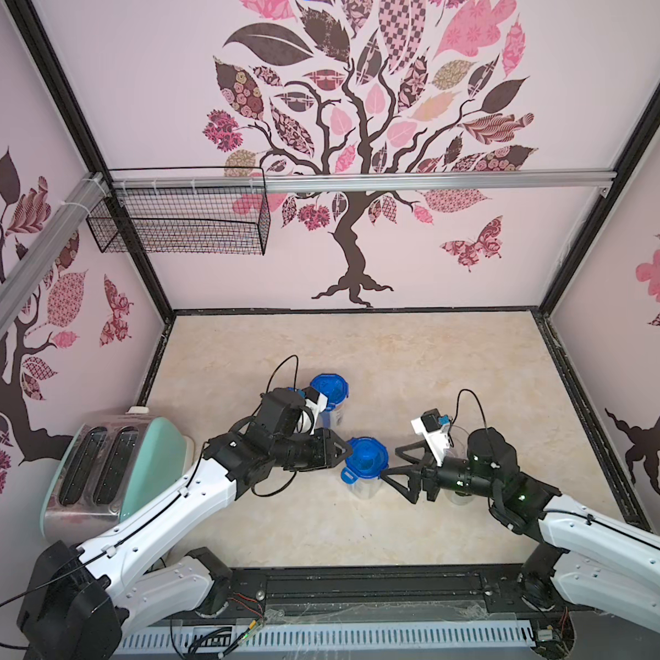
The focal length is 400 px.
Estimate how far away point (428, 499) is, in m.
0.69
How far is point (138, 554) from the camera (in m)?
0.43
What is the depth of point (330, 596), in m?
0.76
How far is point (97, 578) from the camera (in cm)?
40.6
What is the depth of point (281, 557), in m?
0.80
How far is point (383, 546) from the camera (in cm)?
81.3
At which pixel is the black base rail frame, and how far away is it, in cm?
(467, 591), 76.8 cm
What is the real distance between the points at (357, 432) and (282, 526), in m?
0.27
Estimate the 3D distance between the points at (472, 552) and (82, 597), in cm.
69.1
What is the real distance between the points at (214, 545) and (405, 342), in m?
0.71
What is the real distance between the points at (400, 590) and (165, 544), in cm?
50.0
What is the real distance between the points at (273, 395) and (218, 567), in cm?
31.5
